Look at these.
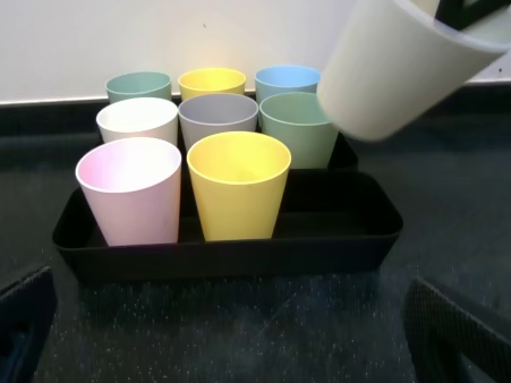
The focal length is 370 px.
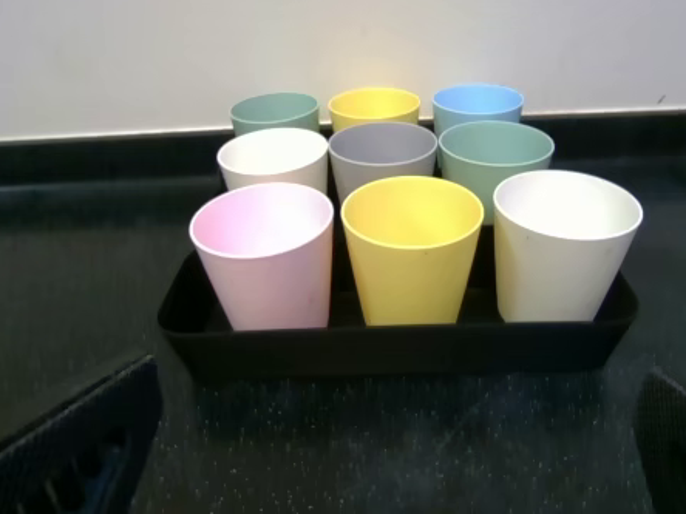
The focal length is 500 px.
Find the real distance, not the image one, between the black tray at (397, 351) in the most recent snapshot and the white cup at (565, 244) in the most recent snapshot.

4.0 in

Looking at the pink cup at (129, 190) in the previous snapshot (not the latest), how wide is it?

2.6 in

